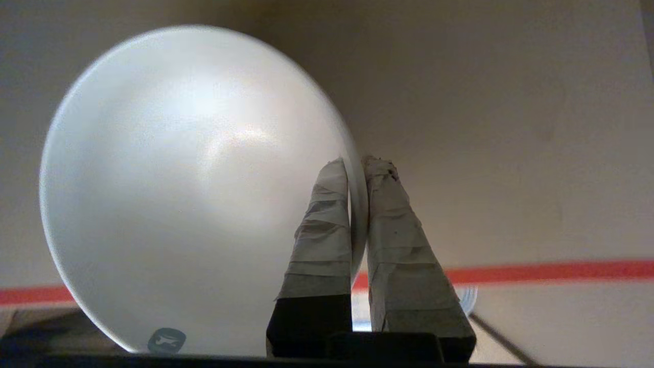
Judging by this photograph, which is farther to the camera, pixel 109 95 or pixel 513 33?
pixel 513 33

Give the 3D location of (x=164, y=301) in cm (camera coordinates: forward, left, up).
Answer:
(13.8, 6.9, -5.0)

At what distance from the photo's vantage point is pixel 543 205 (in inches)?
6.19

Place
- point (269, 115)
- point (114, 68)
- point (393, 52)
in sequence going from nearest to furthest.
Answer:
1. point (114, 68)
2. point (269, 115)
3. point (393, 52)

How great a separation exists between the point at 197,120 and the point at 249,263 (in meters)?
0.069

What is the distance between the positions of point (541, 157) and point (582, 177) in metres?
0.021

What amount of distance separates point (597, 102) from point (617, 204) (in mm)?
51

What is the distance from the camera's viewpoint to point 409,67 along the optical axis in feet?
0.567

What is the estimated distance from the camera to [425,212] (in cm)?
16.1

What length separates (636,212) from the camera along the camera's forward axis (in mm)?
154

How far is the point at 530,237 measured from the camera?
156mm

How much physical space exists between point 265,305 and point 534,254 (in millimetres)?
128

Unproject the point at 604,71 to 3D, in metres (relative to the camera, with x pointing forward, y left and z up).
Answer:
(0.165, -0.140, 0.056)

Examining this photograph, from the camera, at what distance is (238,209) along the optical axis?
159 millimetres

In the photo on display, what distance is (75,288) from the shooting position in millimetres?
121

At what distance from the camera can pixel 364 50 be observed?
17.6 centimetres

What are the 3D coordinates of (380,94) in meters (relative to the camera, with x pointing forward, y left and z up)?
(0.172, -0.028, 0.046)

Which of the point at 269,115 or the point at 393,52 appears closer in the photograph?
the point at 269,115

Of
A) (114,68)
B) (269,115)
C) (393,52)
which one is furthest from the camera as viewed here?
(393,52)

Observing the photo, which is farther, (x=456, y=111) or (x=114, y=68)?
(x=456, y=111)

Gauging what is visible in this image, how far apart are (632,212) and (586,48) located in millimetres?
85

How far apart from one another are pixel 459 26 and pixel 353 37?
56 millimetres

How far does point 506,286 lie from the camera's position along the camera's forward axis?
0.172 m
